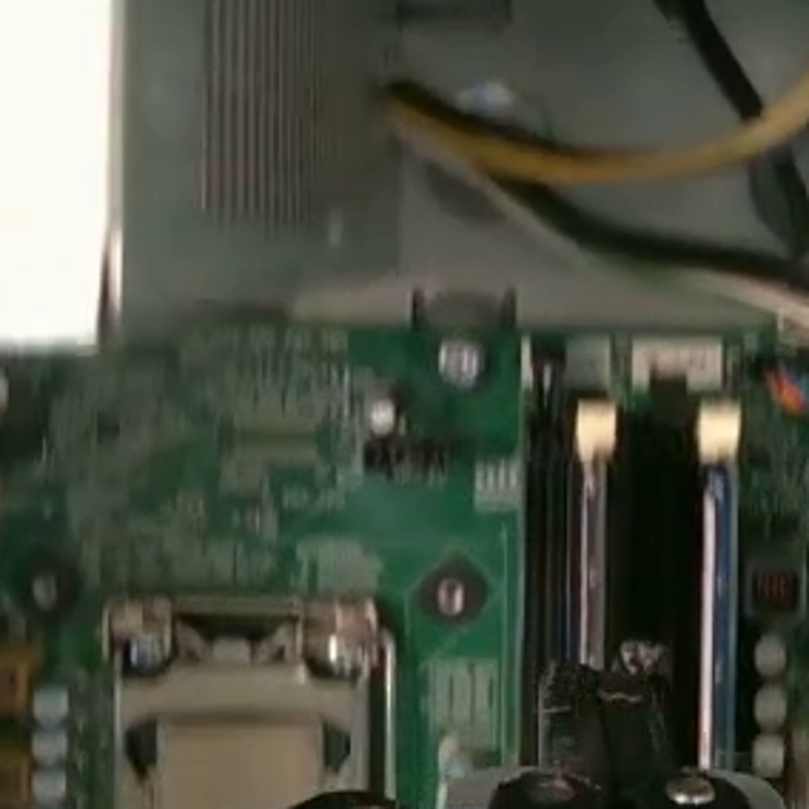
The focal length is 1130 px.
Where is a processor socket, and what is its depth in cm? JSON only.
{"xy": [252, 696], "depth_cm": 20.4}
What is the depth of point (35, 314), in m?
0.067
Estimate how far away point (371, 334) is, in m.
0.210
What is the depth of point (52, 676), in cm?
20.7
